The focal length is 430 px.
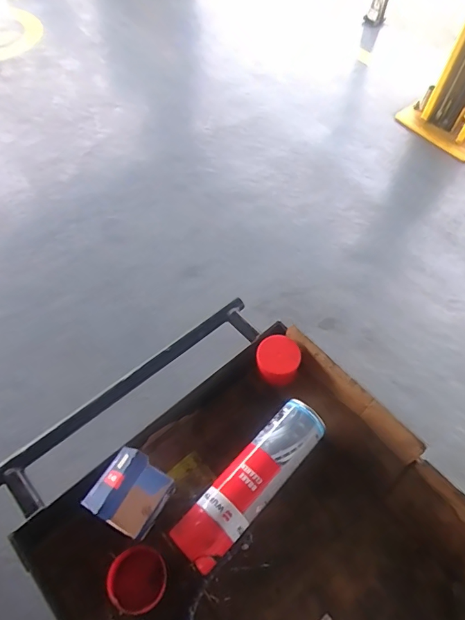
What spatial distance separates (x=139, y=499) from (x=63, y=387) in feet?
3.72

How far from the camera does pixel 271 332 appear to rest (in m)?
0.68

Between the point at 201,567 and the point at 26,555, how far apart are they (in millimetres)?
222

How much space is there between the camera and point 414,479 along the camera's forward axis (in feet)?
1.99

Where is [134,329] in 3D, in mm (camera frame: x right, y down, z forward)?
(-377, 75, 1665)

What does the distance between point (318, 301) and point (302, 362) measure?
1122 millimetres

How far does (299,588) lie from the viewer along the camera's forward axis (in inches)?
20.91

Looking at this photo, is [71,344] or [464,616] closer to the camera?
[464,616]

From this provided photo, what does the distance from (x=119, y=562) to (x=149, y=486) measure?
113 millimetres

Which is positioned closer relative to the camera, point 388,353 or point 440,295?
point 388,353

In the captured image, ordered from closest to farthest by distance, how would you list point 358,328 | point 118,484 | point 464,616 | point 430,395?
point 118,484 → point 464,616 → point 430,395 → point 358,328

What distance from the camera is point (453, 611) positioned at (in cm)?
52.3

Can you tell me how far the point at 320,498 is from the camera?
1.901ft

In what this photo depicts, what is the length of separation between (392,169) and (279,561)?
100.93 inches

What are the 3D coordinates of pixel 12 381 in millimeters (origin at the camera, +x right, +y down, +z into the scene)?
(-837, 272, 1644)

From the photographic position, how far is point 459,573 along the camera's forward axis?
0.55 meters

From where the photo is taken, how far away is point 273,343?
2.173 ft

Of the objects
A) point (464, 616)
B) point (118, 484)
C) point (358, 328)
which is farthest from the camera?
point (358, 328)

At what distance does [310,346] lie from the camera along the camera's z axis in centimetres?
66.2

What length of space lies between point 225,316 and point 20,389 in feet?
4.01

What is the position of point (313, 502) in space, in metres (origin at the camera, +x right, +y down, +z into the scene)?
(0.108, 0.256, 0.576)

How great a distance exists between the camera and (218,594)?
1.741ft

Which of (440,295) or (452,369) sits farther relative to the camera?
(440,295)
